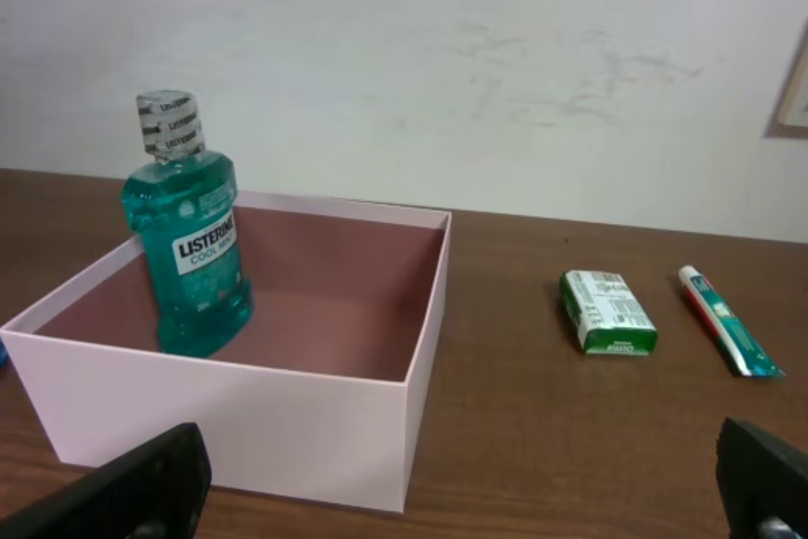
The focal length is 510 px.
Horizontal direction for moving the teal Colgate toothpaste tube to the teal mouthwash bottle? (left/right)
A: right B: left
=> B: left
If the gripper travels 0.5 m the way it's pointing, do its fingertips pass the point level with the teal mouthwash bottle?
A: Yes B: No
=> A: Yes
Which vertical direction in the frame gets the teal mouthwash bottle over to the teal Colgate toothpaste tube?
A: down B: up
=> A: down
